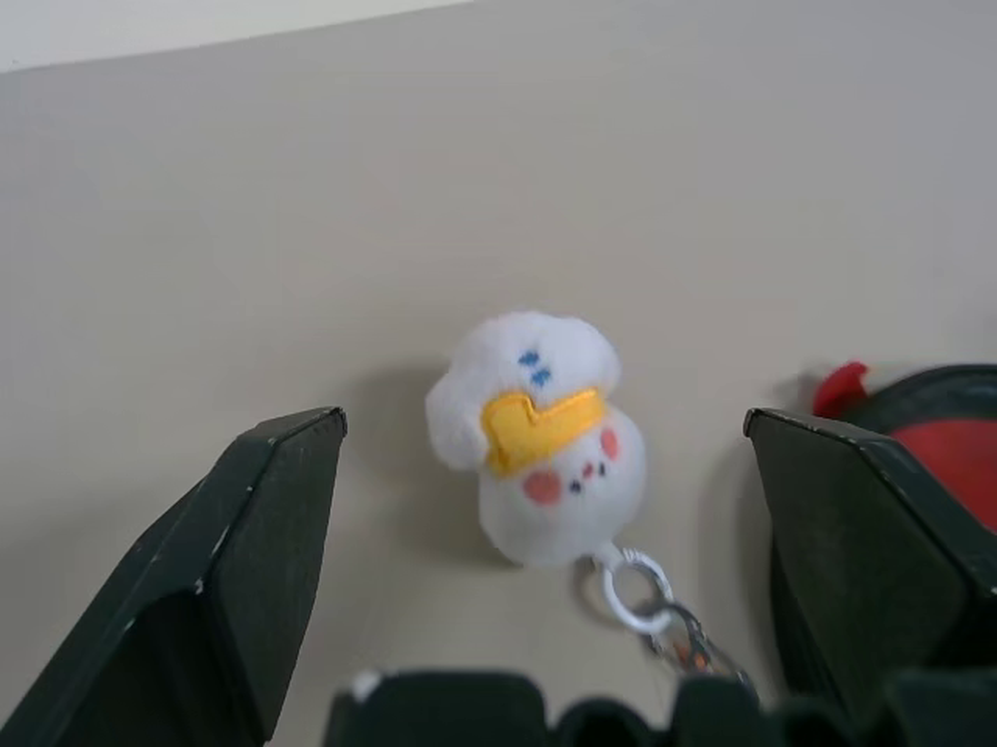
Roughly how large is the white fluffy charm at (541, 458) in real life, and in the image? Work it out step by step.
True size ≈ 6.2 cm
Edge pixels: (500, 318), (572, 560)
Apparent size = √((572 - 500)² + (560 - 318)²) = 252 px
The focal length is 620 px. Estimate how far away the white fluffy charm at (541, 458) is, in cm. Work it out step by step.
Depth = focal length · true size / apparent size = 620 · 6.2 / 252 = 15.3 cm
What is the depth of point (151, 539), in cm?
6.3
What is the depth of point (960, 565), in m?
0.060
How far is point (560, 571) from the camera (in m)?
0.167
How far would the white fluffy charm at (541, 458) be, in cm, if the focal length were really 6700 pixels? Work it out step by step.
Depth = focal length · true size / apparent size = 6700 · 6.2 / 252 = 164.8 cm
